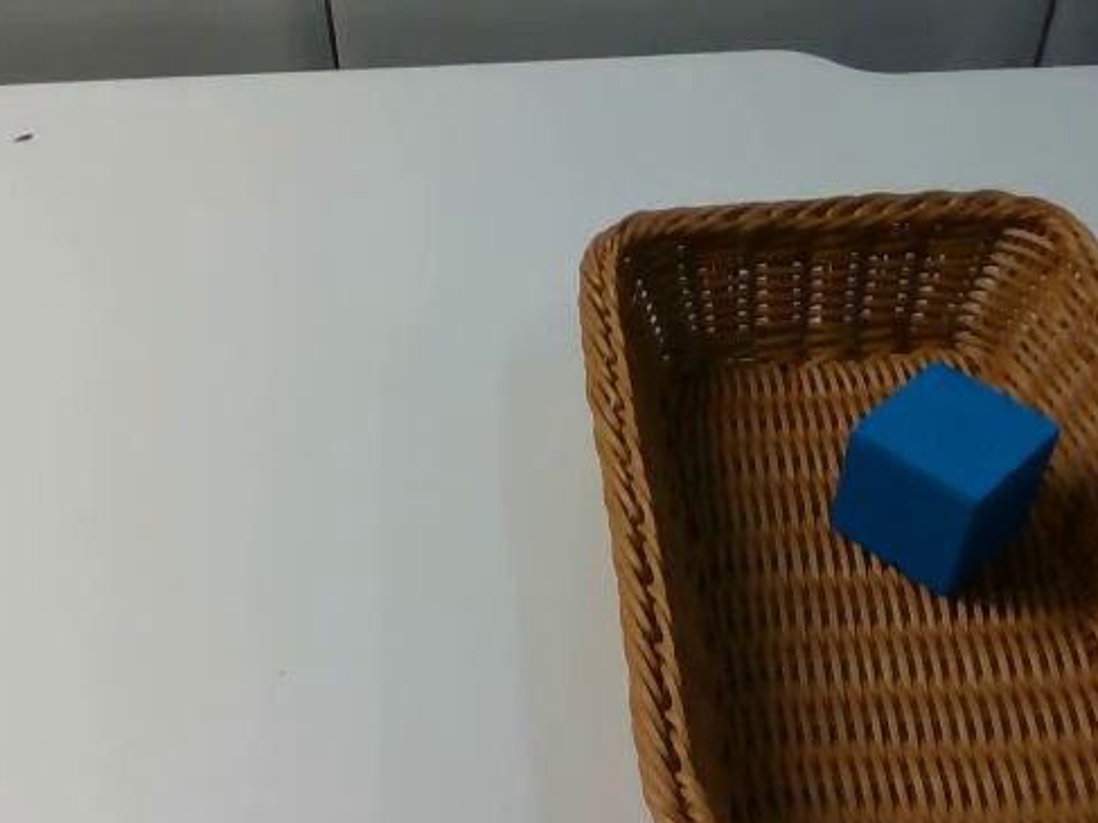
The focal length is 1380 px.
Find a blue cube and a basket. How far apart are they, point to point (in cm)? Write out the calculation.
Blue cube: pixel (943, 476), depth ~ 45.5 cm
Basket: pixel (621, 517), depth ~ 44.9 cm
Offset across the image ~ 10.7 cm
Depth offset = 45.5 - 44.9 = 0.6 cm
Total distance = sqrt(offset across the image**2 + depth offset**2) = sqrt(10.7**2 + 0.6**2) = 10.7 cm
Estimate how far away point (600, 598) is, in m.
0.509
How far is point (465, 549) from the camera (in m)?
0.527
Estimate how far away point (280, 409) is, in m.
0.583
